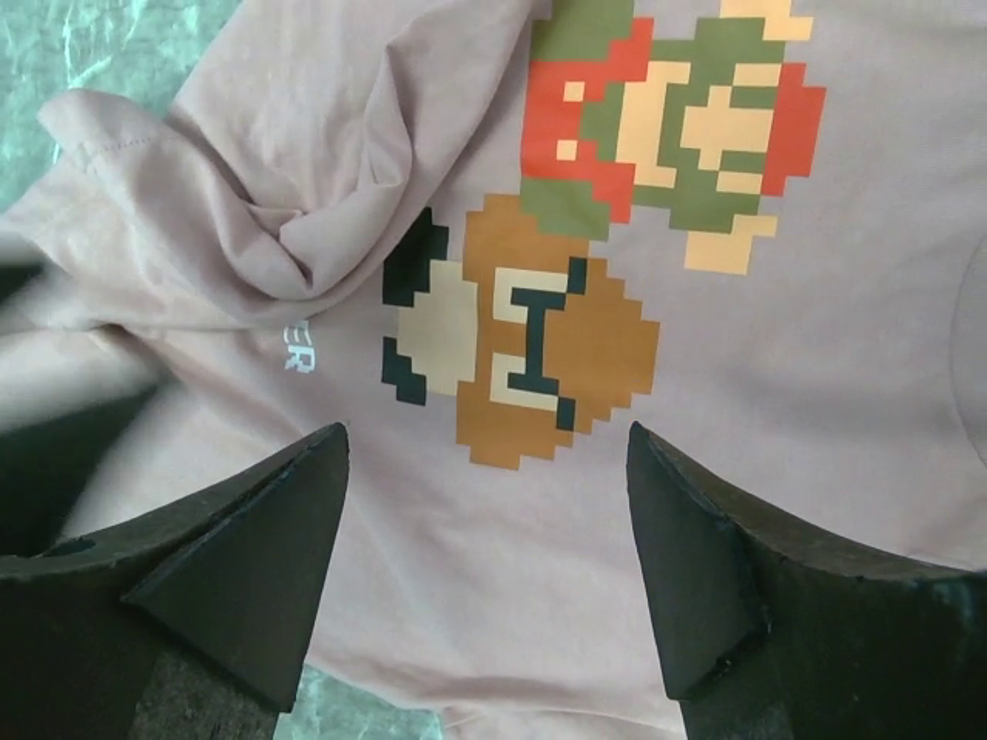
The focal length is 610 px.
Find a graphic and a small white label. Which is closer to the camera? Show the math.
Graphic: pixel (697, 127), depth ≈ 20.4 cm
Small white label: pixel (299, 346), depth ≈ 27.1 cm
Depths: 20.4 < 27.1
Closer: graphic
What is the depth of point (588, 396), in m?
0.235
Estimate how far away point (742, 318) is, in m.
0.213
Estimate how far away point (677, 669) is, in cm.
10.3
